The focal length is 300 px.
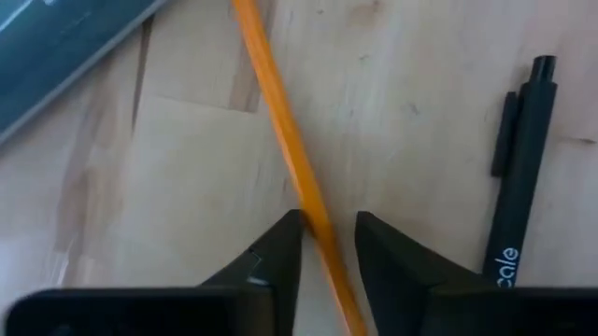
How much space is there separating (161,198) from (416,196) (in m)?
0.08

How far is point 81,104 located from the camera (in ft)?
0.32

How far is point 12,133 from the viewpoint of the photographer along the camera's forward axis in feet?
0.32

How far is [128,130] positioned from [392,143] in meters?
0.08

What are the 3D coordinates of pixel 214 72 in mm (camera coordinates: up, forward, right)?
(31, 93, -27)

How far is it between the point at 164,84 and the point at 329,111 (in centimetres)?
5.3

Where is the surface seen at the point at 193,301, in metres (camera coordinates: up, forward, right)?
(-0.015, 0.035, -0.012)

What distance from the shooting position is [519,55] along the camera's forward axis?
8.4 cm

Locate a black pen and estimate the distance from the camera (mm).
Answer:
(519, 177), 83 mm

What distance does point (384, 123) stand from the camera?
88mm

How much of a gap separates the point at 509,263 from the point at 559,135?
0.04 meters

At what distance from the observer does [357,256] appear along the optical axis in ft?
0.33

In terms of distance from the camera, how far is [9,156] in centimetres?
10.0

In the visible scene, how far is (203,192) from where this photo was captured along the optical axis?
0.10 m

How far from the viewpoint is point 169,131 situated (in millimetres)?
96

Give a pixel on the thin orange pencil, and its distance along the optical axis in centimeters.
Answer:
(291, 160), 8.9 centimeters
